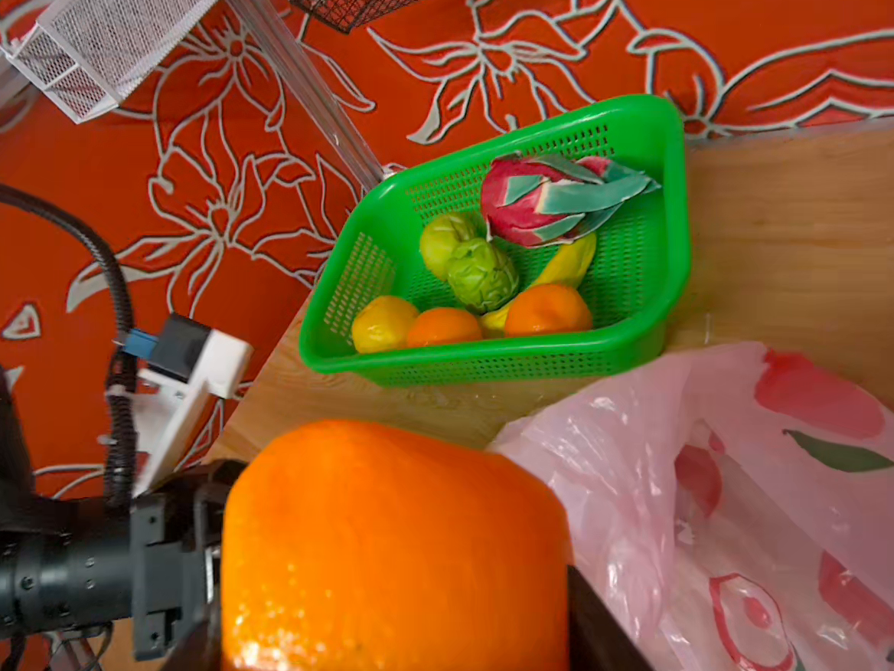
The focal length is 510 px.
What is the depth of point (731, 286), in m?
0.422
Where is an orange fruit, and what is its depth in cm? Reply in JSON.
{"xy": [546, 311], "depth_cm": 41.8}
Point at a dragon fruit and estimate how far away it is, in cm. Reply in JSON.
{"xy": [546, 200], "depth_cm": 45.6}
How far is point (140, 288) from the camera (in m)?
0.660
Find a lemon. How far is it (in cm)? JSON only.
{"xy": [378, 330], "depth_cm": 51.7}
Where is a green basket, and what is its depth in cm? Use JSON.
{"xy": [633, 283], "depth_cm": 47.0}
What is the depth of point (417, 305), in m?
0.623
